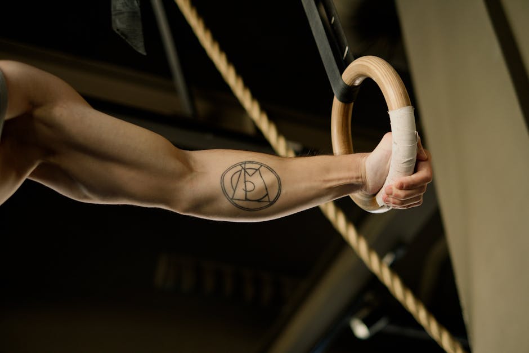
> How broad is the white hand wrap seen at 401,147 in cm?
3
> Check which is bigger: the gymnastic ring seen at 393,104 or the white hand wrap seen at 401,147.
gymnastic ring
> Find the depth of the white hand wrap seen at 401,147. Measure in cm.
107
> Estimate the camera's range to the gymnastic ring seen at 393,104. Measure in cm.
108
